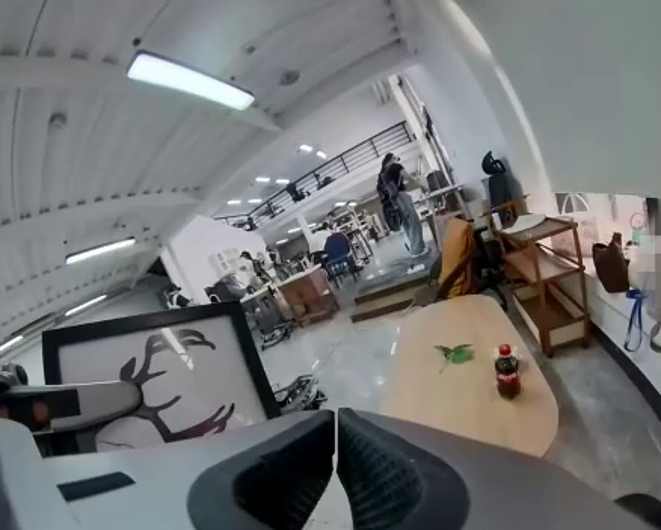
Does the camera see the surface at (219, 154) at a greater distance than the dark cola bottle? Format: JSON

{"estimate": true}

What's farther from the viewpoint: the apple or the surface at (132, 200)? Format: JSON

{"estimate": null}

